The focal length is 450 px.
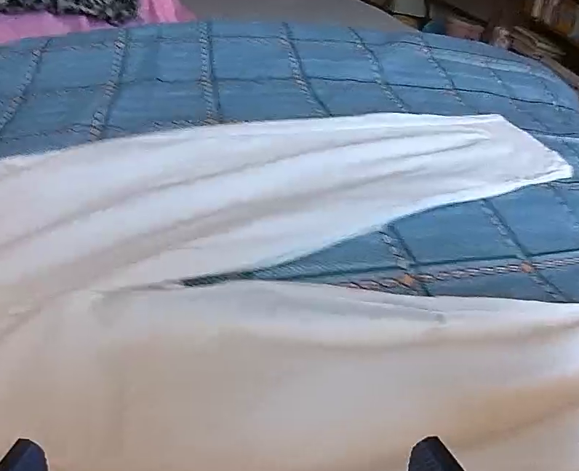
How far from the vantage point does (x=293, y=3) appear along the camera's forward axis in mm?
1902

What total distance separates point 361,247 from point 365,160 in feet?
0.422

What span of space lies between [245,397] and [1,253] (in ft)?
0.717

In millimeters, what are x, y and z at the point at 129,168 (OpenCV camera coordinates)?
(-141, -64, 382)

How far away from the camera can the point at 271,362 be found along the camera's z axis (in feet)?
0.792

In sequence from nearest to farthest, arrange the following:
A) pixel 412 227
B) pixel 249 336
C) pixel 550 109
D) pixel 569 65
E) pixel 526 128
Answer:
pixel 249 336
pixel 412 227
pixel 526 128
pixel 550 109
pixel 569 65

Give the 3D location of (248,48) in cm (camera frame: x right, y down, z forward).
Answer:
(-5.6, -30.1, 67.1)

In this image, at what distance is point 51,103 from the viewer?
509mm

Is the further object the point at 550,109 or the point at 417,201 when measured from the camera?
the point at 550,109

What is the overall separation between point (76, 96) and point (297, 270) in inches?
15.91

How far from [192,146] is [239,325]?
226 millimetres

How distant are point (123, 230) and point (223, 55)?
0.426m

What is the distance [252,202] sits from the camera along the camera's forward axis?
0.371 metres

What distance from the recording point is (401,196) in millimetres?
410

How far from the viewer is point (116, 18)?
953mm

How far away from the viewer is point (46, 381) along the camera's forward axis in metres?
0.214

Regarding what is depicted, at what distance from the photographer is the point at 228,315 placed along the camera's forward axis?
26.2 cm

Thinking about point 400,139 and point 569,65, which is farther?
point 569,65

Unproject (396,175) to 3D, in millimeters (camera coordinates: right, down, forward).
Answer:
(108, -62, 441)

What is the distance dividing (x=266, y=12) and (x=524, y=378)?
5.865ft

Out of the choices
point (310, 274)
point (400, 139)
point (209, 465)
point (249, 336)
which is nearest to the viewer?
point (209, 465)

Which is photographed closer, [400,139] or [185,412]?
[185,412]

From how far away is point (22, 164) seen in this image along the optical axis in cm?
36.8
